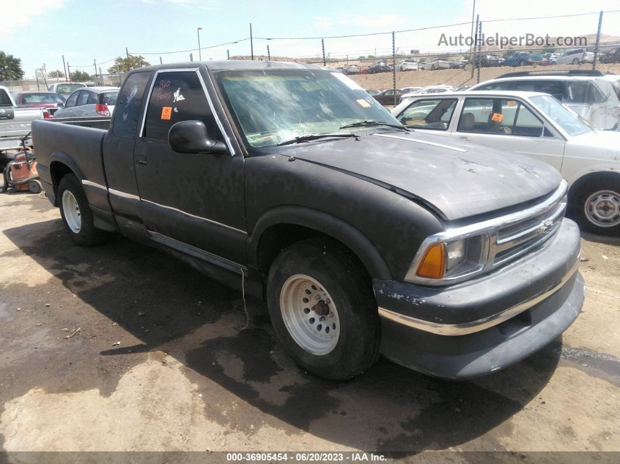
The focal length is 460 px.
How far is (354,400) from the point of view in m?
2.75

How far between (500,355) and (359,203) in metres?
1.05

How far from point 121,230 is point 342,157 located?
2697 millimetres

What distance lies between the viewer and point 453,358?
227 cm

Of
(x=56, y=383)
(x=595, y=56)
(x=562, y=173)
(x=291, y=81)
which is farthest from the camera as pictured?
(x=595, y=56)

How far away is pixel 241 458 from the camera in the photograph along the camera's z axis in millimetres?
2340

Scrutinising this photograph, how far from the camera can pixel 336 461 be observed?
2312 mm

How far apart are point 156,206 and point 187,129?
1065mm

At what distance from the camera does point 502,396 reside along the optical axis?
9.02 ft

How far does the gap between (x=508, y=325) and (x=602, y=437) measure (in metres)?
0.76

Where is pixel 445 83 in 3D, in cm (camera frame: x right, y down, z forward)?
(818, -897, 2753)

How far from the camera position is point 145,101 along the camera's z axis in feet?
12.8

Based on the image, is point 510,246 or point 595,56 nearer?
point 510,246

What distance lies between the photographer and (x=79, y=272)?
4.73 metres

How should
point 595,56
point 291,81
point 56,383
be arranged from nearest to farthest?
point 56,383, point 291,81, point 595,56

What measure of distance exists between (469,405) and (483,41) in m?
15.0

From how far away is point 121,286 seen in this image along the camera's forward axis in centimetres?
437

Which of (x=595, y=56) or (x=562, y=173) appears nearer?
(x=562, y=173)

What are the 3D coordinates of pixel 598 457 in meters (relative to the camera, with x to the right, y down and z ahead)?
(1.45, 1.13, 2.29)

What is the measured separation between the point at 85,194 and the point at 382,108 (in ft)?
10.5

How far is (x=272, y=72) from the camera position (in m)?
3.58

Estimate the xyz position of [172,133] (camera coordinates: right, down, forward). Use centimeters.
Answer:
(-91, -65, 302)
